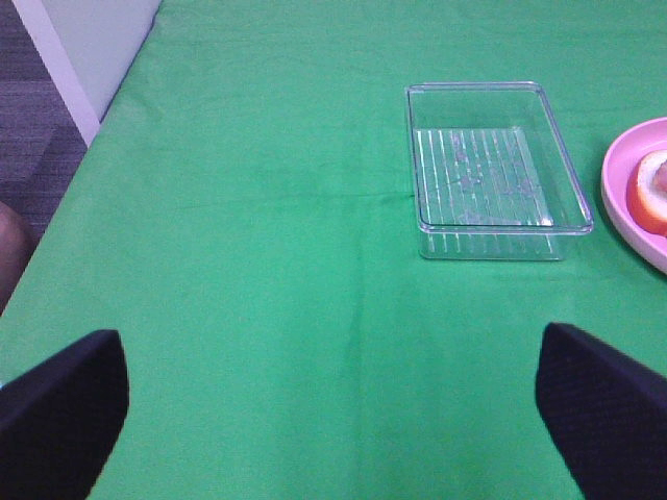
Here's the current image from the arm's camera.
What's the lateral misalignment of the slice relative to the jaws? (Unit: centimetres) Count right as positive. +28.0
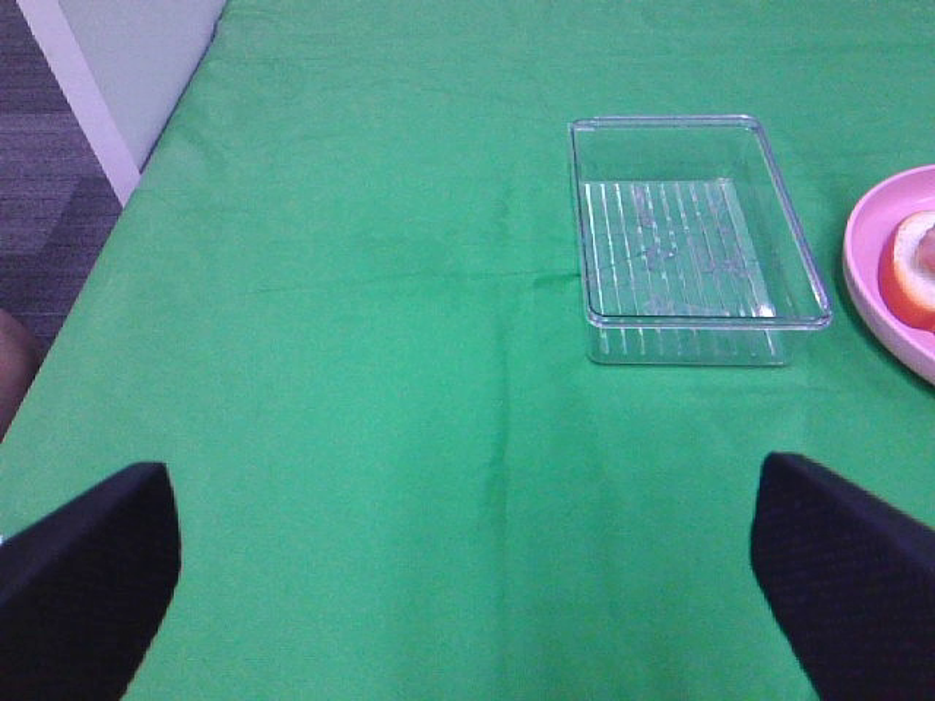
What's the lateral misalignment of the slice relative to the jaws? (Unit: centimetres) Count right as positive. +28.2
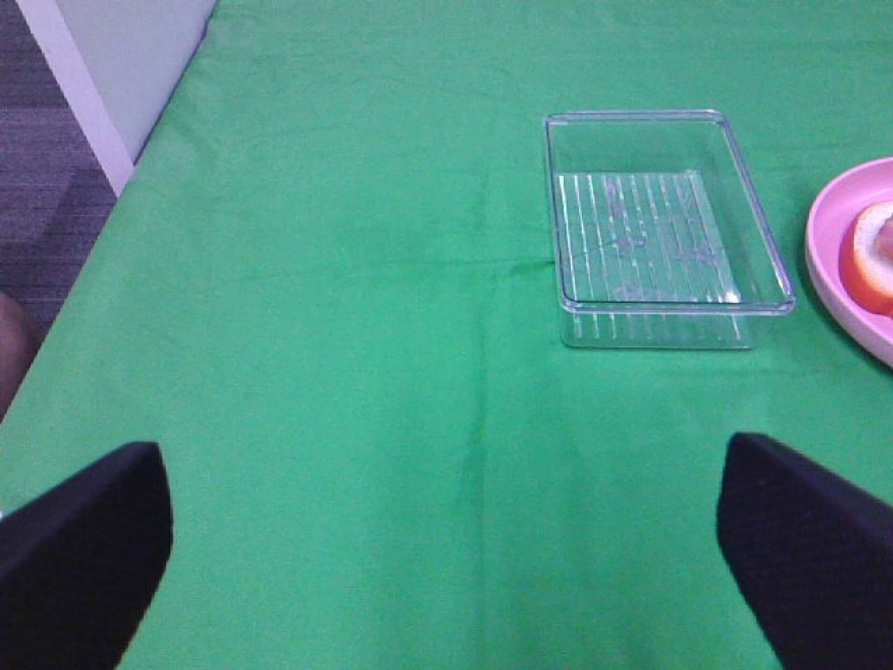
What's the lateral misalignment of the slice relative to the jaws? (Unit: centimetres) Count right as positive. +28.3
